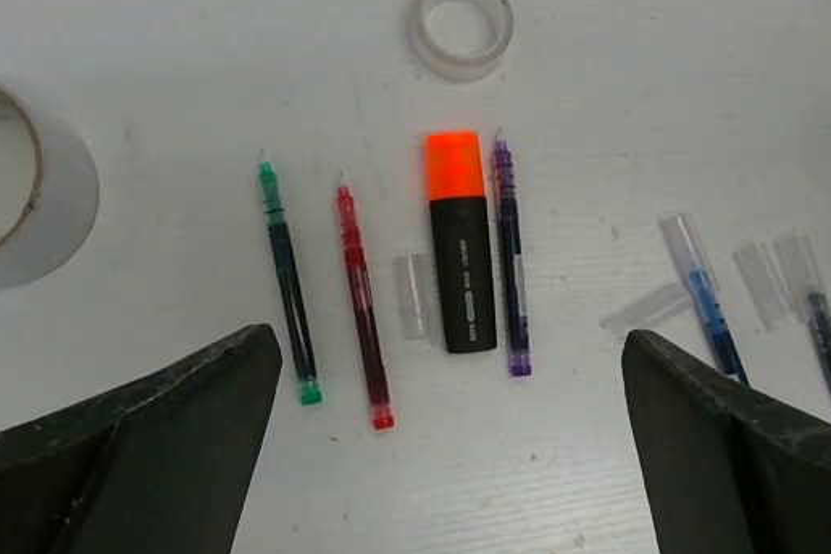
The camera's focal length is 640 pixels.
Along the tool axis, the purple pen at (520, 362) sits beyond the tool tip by 7.6 centimetres.
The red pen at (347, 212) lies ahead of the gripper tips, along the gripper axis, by 13.0 centimetres.
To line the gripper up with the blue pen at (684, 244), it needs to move 11.4 centimetres right.
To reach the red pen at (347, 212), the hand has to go left.
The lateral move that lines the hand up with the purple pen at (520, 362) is 2.9 centimetres right.
